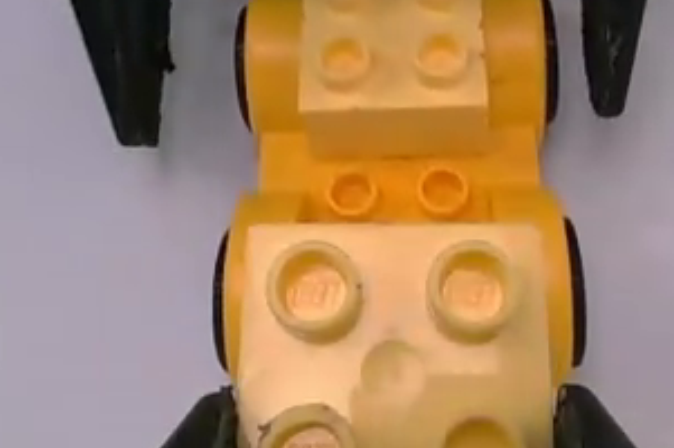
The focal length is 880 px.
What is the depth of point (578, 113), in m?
0.185
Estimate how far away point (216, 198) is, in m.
0.180
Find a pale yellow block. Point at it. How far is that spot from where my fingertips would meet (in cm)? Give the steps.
Where the fingertips would meet: at (401, 442), depth: about 9.5 cm
Pale yellow block: at (395, 86), depth: about 14.7 cm
Forward = object depth - fingertip depth = 14.7 - 9.5 = 5.2 cm
Right of the fingertips: about -0.1 cm
Down from the fingertips: about -4.1 cm
Distance = sqrt(forward^2 + right^2 + down^2) = sqrt(5.2^2 + (-0.1)^2 + (-4.1)^2) = 6.6 cm
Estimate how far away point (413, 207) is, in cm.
15.1
